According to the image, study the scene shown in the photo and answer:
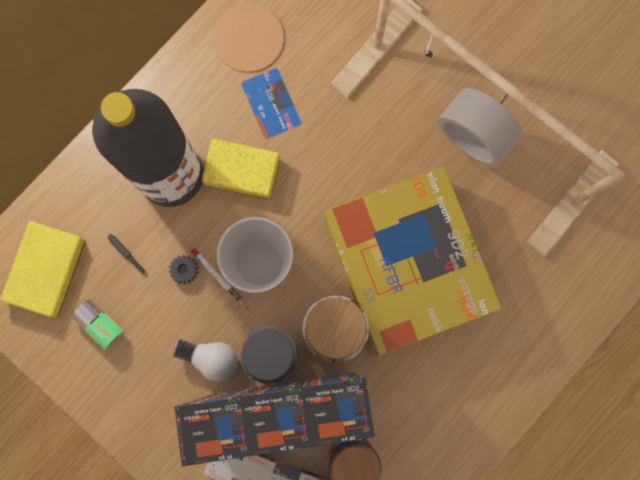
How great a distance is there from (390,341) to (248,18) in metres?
0.48

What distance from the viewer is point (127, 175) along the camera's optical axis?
96.2 cm

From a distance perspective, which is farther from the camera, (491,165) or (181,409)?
(491,165)

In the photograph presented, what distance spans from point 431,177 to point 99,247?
17.36 inches

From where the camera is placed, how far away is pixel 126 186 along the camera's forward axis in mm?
1151

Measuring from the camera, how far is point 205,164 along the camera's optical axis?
3.685 feet

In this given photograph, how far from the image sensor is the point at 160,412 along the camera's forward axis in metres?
1.11

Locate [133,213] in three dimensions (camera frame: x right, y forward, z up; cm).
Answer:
(-24.6, 114.6, 3.5)

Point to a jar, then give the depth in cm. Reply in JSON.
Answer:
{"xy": [335, 329], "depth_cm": 100.0}

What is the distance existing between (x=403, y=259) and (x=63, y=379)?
18.18 inches

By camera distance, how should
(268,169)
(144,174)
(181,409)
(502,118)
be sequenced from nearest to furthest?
(181,409) < (144,174) < (502,118) < (268,169)

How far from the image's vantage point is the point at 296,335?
44.29 inches

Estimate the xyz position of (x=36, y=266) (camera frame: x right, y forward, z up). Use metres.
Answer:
(-0.361, 1.106, -0.034)

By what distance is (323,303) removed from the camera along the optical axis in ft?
3.29

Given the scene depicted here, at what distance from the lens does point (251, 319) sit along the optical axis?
44.39 inches

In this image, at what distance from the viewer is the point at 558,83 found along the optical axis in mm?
1171

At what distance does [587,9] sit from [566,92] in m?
0.12

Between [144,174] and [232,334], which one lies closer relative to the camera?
[144,174]
